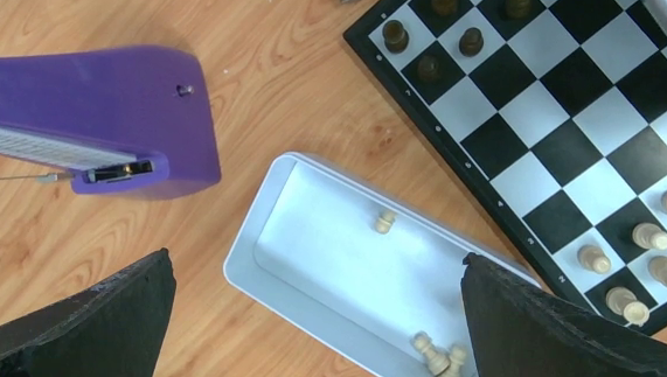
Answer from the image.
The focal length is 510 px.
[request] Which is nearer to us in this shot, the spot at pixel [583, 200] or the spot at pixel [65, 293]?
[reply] the spot at pixel [583, 200]
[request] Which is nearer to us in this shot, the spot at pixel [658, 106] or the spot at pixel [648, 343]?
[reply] the spot at pixel [648, 343]
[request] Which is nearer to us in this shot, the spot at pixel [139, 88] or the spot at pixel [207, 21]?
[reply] the spot at pixel [139, 88]
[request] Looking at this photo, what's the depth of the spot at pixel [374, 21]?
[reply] 35.0cm
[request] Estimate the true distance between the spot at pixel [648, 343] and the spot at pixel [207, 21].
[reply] 37.7cm
